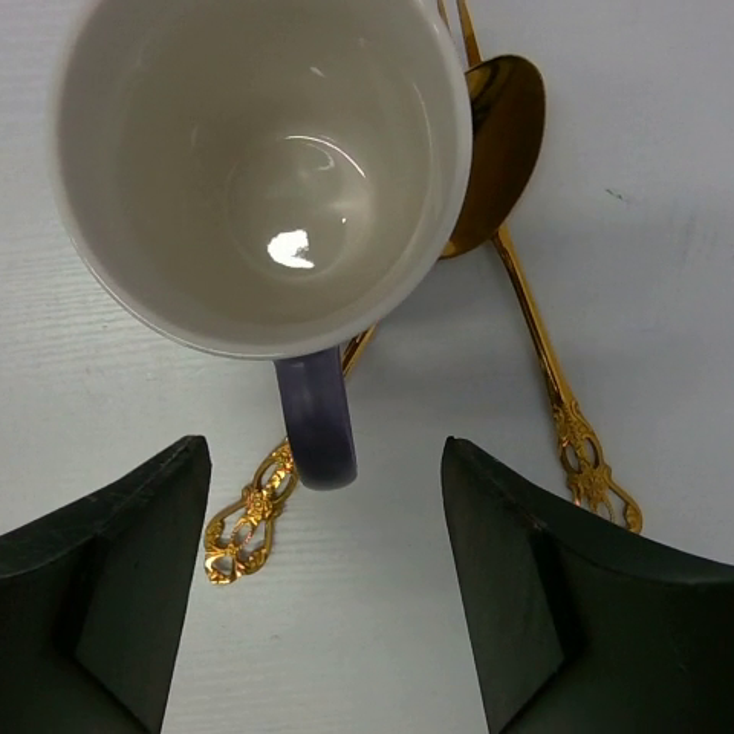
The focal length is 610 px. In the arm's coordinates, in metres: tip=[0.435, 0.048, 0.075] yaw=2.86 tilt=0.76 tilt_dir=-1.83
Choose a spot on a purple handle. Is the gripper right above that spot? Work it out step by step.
Purple handle: pixel (315, 421)
Spot straight below the gripper: (322, 448)
Gap right in the picture ≈ -0.001 m
Gap up in the picture ≈ 0.010 m
Picture right, in the arm's axes = (cos(yaw), sin(yaw)) = (cos(2.86), sin(2.86)) = (-0.961, 0.278)
Picture up, in the arm's axes = (-sin(yaw), cos(yaw)) = (-0.278, -0.961)
Move = gap right · picture right + gap up · picture up = -0.001 · (-0.961, 0.278) + 0.010 · (-0.278, -0.961) = (-0.002, -0.010) m
New position = tip + move = (0.435, 0.048) + (-0.002, -0.010) = (0.433, 0.038) m
Distance to move = √((-0.002)² + (-0.010)²) = 0.010 m
Lined up (within 0.02 m)? 0.010 < 0.02, so yes
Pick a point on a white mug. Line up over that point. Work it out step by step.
White mug: pixel (259, 168)
Spot straight below the gripper: (322, 448)
Gap right in the picture ≈ -0.023 m
Gap up in the picture ≈ 0.083 m
Picture right, in the arm's axes = (cos(yaw), sin(yaw)) = (cos(2.86), sin(2.86)) = (-0.961, 0.278)
Picture up, in the arm's axes = (-sin(yaw), cos(yaw)) = (-0.278, -0.961)
Move = gap right · picture right + gap up · picture up = -0.023 · (-0.961, 0.278) + 0.083 · (-0.278, -0.961) = (-0.001, -0.086) m
New position = tip + move = (0.435, 0.048) + (-0.001, -0.086) = (0.434, -0.038) m
Distance to move = √((-0.001)² + (-0.086)²) = 0.086 m
Lined up already (within 0.02 m)? 0.086 ≥ 0.02, so no
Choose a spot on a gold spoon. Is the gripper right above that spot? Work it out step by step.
Gold spoon: pixel (503, 153)
Spot straight below the gripper: (322, 448)
Gap right in the picture ≈ 0.055 m
Gap up in the picture ≈ 0.081 m
Picture right, in the arm's axes = (cos(yaw), sin(yaw)) = (cos(2.86), sin(2.86)) = (-0.961, 0.278)
Picture up, in the arm's axes = (-sin(yaw), cos(yaw)) = (-0.278, -0.961)
Move = gap right · picture right + gap up · picture up = 0.055 · (-0.961, 0.278) + 0.081 · (-0.278, -0.961) = (-0.075, -0.063) m
New position = tip + move = (0.435, 0.048) + (-0.075, -0.063) = (0.360, -0.015) m
Distance to move = √((-0.075)² + (-0.063)²) = 0.098 m
Lined up (within 0.02 m)? 0.098 ≥ 0.02, so no
